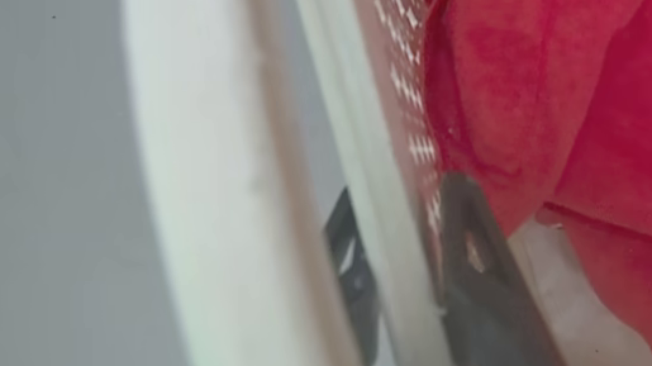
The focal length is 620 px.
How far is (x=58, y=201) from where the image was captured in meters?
0.531

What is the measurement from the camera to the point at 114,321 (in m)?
0.511

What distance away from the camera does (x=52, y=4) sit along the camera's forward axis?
54.3cm

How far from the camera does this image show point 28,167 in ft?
1.776

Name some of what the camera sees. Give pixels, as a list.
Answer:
- white loop handle (190, 98)

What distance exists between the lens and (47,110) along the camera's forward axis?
1.768 feet
